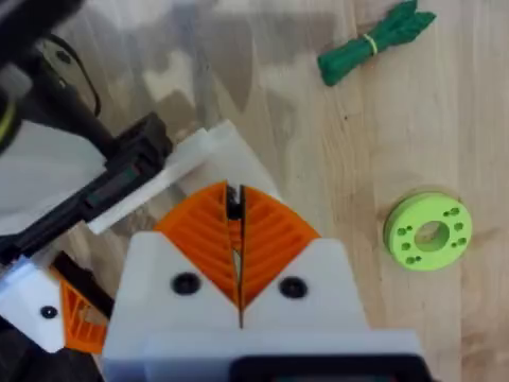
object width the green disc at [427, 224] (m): 0.086
